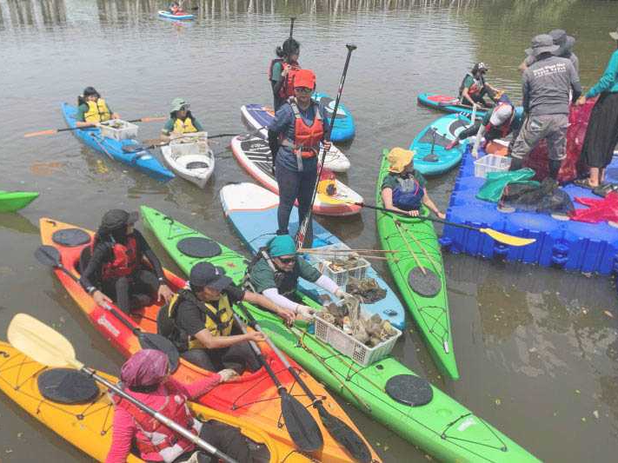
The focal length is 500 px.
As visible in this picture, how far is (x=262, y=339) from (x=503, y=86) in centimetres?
1523

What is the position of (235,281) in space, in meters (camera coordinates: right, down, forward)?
(-0.88, 0.60, 6.01)

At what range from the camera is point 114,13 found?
28.3m

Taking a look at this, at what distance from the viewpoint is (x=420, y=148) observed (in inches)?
427

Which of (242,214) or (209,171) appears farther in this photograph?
(209,171)

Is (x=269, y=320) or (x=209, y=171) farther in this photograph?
(x=209, y=171)

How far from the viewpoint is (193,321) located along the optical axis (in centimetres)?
422

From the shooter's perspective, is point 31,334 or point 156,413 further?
point 31,334

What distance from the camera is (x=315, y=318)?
16.1 feet

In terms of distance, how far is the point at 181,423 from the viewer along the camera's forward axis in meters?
3.54

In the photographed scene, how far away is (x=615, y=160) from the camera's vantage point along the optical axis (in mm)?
9330

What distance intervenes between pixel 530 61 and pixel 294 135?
3.90 m

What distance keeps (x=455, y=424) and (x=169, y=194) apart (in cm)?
712

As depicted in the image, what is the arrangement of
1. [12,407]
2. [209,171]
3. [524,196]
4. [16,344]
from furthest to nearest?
1. [209,171]
2. [524,196]
3. [12,407]
4. [16,344]

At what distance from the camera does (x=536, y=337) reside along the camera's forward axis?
6.01 metres

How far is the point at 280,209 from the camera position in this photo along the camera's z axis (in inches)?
265

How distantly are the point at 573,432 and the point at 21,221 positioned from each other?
842 centimetres

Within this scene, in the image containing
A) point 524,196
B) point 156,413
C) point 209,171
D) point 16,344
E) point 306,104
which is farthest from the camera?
point 209,171

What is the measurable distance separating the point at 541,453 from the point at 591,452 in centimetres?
46

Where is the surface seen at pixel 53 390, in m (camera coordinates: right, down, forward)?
(-2.21, 1.38, 4.37)

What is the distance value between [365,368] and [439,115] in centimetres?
1108

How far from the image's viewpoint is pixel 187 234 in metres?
7.09

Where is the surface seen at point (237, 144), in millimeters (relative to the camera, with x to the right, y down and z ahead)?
(-1533, -1871, 10813)
